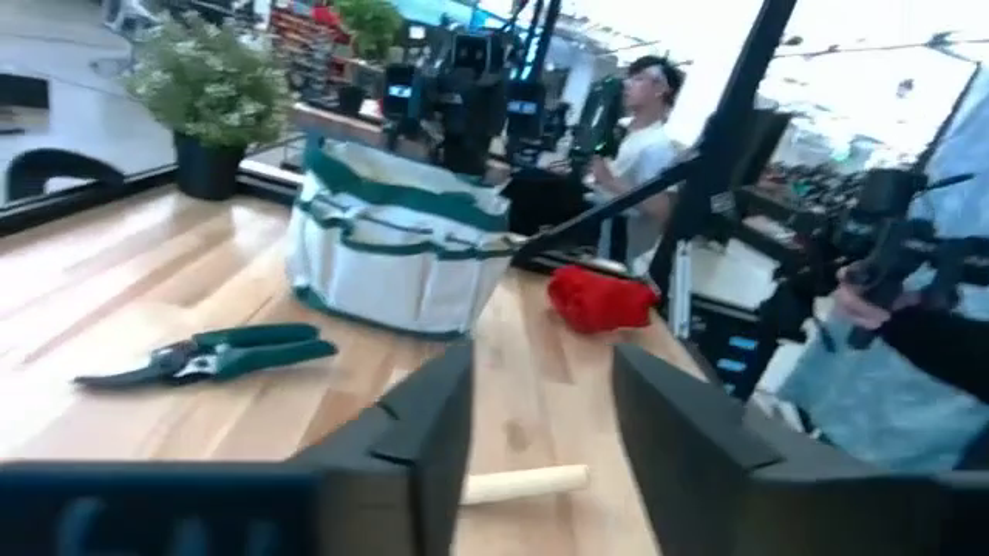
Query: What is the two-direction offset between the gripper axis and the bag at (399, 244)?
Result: left: 3.8 in, down: 2.5 in
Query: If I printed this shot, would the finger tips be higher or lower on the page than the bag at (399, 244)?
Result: lower
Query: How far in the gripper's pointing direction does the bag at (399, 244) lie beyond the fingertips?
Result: ~12.9 in
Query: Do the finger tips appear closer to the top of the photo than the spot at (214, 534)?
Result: yes
